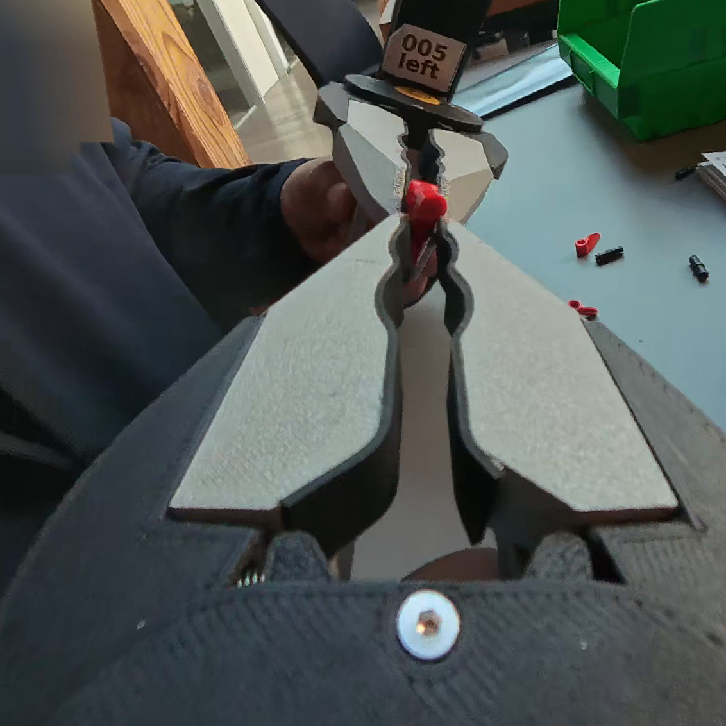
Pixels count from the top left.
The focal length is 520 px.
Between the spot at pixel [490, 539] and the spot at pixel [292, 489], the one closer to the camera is the spot at pixel [292, 489].
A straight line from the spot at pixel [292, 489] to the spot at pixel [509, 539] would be 31 millimeters long.
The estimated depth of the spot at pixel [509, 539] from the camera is 76 millimeters.
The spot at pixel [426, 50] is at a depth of 244 millimeters.
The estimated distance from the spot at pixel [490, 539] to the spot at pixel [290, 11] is 1231 millimeters.
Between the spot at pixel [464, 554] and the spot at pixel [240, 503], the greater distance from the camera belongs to the spot at pixel [464, 554].
